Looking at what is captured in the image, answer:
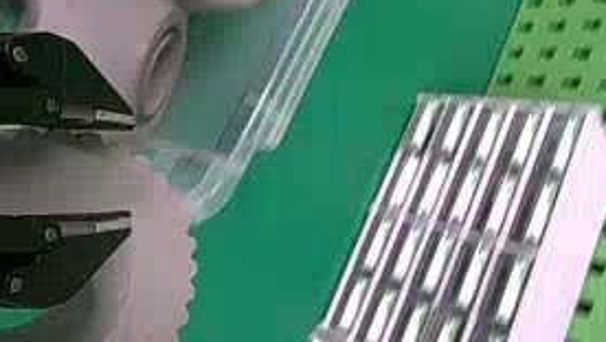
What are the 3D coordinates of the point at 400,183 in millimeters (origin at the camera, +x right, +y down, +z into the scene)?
(121, 15, 581)

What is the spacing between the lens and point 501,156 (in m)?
0.507

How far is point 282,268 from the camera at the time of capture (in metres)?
0.520

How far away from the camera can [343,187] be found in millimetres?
564

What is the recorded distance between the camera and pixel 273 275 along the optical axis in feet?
1.684

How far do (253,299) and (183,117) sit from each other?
0.767ft

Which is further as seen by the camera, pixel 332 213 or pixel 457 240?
pixel 332 213

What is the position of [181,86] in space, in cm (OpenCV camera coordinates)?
(-9.5, -6.6, 37.4)

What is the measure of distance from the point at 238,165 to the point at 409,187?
324mm

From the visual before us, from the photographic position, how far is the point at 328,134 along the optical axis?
535 millimetres

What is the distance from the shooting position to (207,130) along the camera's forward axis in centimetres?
32.3

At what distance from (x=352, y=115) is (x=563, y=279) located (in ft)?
0.951

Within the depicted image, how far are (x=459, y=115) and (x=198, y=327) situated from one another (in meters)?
0.375

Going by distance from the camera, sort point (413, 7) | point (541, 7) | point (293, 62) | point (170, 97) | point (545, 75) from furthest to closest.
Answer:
point (541, 7) > point (545, 75) > point (413, 7) > point (170, 97) > point (293, 62)

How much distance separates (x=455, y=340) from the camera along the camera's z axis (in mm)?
453

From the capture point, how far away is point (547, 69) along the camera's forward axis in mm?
686

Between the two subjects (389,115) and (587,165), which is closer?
(587,165)
